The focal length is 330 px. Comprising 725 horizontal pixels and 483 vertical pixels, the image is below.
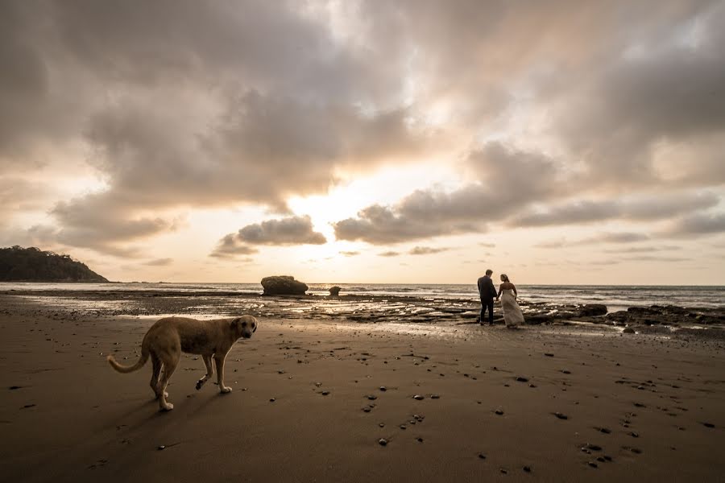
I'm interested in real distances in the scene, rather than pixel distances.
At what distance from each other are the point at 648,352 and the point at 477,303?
70.9 ft

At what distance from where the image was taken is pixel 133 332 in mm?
13242

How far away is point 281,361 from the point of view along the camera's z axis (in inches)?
330

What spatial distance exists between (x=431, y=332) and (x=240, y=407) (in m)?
10.2

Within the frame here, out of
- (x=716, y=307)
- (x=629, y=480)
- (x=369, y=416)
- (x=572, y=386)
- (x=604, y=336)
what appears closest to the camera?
(x=629, y=480)

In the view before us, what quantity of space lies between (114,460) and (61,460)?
58cm

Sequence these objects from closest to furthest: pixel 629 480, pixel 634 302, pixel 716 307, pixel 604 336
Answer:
pixel 629 480, pixel 604 336, pixel 716 307, pixel 634 302

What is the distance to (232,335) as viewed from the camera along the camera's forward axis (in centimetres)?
659

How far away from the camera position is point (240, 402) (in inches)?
221

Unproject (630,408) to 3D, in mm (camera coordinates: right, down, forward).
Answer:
(4336, 2706, 5305)

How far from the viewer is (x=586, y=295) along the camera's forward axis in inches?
2179

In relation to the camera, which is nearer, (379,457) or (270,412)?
(379,457)

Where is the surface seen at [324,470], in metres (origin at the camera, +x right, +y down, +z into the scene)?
(-0.41, 2.45, 3.50)

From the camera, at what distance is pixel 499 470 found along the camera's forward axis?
3.51 meters

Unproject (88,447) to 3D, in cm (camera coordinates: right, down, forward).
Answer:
(-332, 250, 397)

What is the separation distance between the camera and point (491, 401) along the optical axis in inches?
219

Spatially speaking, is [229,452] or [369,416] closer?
[229,452]

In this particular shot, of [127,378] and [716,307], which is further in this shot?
[716,307]

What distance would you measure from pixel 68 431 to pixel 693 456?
25.7ft

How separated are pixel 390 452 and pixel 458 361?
5221mm

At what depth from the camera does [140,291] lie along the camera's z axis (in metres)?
55.6

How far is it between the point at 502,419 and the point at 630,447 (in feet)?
4.84

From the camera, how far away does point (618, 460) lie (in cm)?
375
